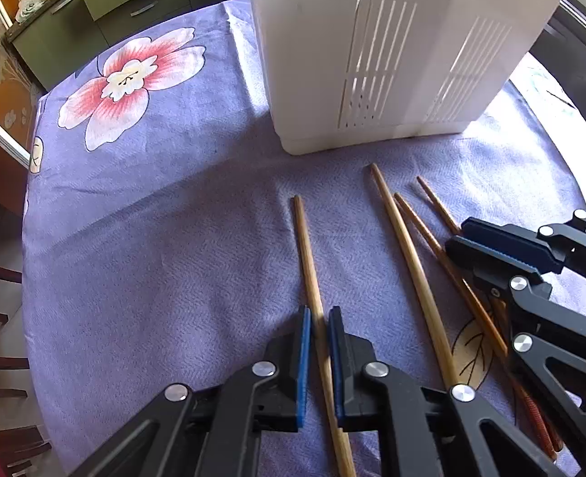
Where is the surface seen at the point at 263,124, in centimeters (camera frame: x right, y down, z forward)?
(-1.9, -7.2, 16.7)

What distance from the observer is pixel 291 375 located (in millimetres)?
79

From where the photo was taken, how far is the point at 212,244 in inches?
5.65

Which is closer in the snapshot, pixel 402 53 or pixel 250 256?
pixel 402 53

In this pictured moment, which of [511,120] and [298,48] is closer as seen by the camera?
[298,48]

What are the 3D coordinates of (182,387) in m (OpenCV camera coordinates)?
(-0.034, 0.043, 0.069)

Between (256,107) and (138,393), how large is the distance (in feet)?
0.621

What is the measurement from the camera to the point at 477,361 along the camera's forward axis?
0.116m

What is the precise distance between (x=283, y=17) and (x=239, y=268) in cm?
11.3

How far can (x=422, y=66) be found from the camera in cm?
9.9

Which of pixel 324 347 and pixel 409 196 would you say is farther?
pixel 409 196

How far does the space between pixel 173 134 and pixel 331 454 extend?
21.3 cm

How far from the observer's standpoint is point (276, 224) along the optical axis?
14.4 cm

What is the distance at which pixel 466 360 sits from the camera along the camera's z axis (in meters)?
0.117

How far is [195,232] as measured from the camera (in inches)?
5.74

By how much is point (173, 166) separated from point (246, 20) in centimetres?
18.6

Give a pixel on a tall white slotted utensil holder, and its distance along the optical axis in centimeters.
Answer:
(410,41), 8.4 centimeters

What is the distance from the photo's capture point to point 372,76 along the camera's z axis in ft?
0.341
